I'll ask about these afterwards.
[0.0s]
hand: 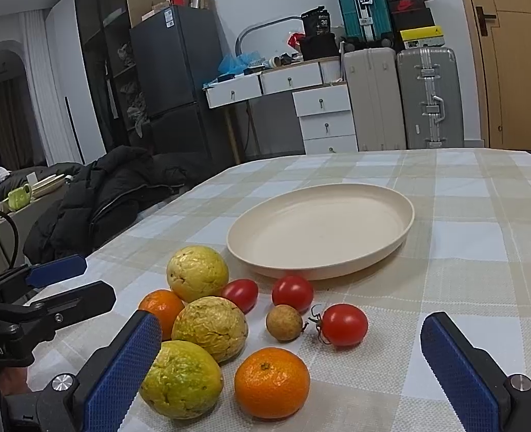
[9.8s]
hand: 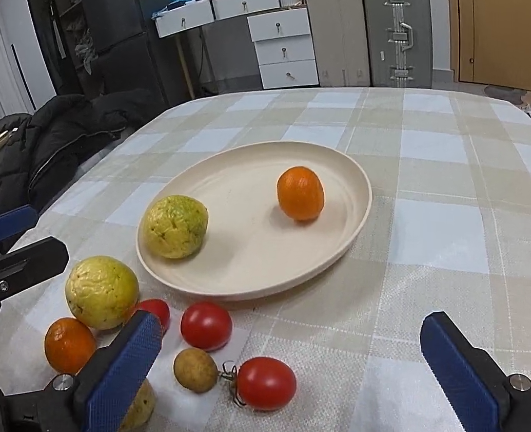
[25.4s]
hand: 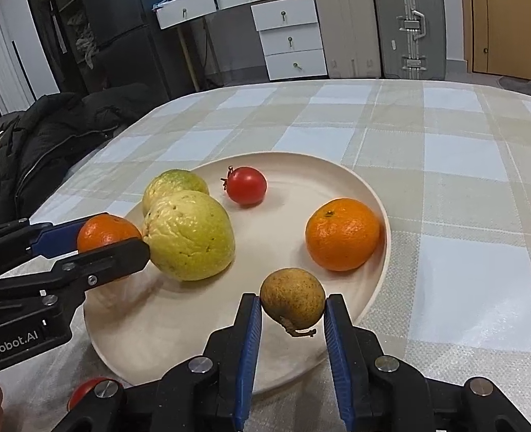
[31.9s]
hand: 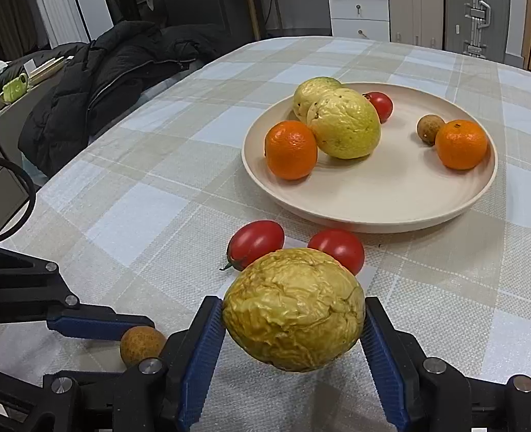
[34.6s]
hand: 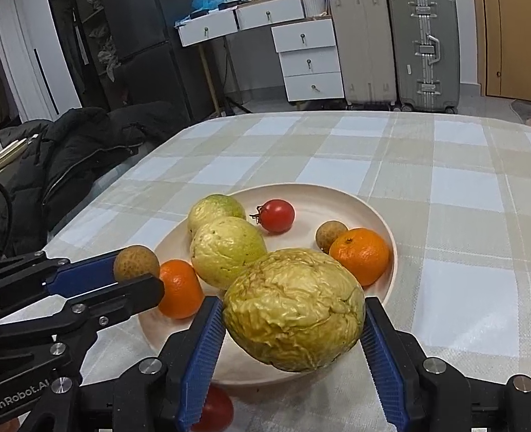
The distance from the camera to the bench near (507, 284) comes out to 18.3 centimeters.
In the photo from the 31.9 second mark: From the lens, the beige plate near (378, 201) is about 21.0 centimeters away.
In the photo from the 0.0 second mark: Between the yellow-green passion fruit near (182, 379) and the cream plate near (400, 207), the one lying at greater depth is the cream plate.
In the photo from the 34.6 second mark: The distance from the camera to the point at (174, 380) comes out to 7.1 centimeters.
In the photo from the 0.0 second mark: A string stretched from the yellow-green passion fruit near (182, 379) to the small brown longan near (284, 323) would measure 8.6 centimeters.
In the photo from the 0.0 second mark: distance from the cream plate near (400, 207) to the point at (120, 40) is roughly 306.8 centimeters
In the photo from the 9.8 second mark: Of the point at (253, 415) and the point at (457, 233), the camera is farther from the point at (457, 233).
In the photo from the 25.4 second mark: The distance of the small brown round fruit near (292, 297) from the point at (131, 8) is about 233.8 centimeters.
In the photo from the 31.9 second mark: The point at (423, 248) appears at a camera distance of 17.9 centimeters.
